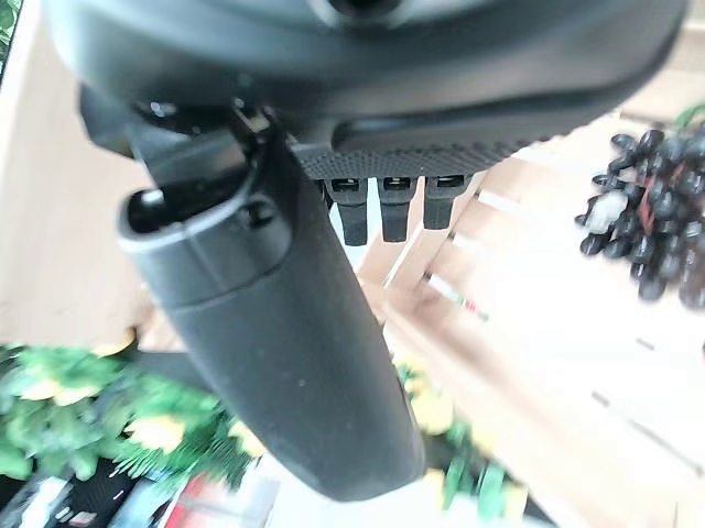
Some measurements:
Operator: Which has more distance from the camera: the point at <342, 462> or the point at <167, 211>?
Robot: the point at <342, 462>
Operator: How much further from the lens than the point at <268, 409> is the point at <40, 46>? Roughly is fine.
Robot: roughly 2 inches
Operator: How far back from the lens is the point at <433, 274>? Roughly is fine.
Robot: roughly 15 inches
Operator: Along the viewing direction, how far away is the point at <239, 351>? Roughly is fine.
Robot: roughly 3 inches
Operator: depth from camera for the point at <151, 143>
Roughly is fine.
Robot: roughly 2 inches
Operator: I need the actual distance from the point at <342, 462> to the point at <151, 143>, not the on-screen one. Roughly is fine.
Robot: roughly 4 inches
